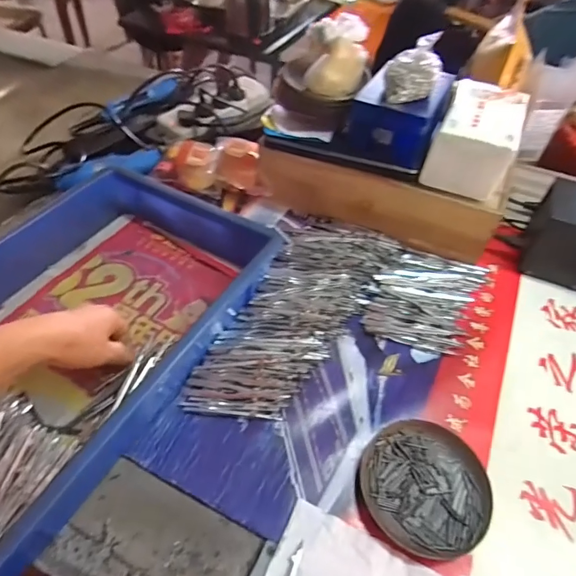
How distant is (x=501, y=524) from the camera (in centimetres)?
37.6

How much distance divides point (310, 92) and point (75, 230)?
370mm

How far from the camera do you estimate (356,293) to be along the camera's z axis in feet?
1.78

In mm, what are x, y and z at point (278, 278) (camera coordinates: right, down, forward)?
(-12, -12, 540)

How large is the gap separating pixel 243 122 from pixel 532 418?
62.1 centimetres

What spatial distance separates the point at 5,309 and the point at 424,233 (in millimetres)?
547

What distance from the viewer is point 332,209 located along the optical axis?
0.63 meters

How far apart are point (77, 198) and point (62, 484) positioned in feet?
1.24

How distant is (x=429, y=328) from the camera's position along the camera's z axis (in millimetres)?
506

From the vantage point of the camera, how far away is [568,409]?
1.500 ft

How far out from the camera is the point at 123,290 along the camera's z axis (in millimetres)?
542

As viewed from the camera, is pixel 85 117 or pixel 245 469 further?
pixel 85 117

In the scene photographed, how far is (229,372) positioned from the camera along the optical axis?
0.46 m

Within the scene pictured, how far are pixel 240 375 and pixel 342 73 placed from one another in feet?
1.23

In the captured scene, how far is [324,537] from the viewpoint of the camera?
14.24 inches

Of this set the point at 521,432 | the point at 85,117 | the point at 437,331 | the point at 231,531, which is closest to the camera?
the point at 231,531

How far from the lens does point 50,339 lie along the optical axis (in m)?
0.35

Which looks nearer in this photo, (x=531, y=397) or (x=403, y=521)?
(x=403, y=521)

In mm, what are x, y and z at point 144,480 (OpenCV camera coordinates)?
(-134, 181, 393)

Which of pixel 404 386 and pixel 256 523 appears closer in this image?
pixel 256 523

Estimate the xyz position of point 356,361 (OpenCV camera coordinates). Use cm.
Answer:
(8.0, 8.5, 48.6)

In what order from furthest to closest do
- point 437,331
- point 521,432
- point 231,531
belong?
1. point 437,331
2. point 521,432
3. point 231,531

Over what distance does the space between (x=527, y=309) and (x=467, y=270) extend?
88mm
